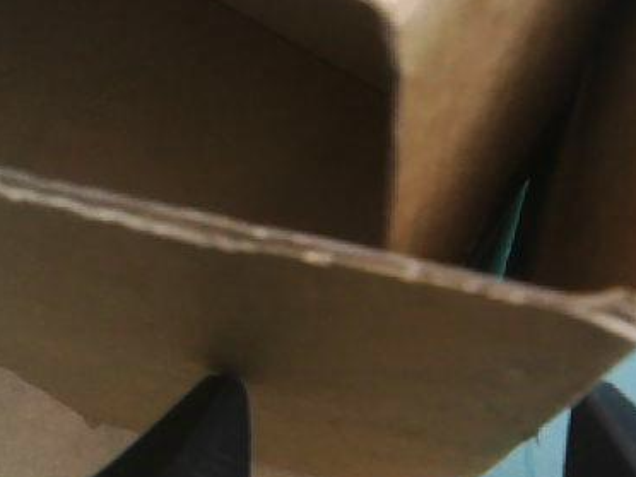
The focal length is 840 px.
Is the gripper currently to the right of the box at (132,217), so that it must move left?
Yes.
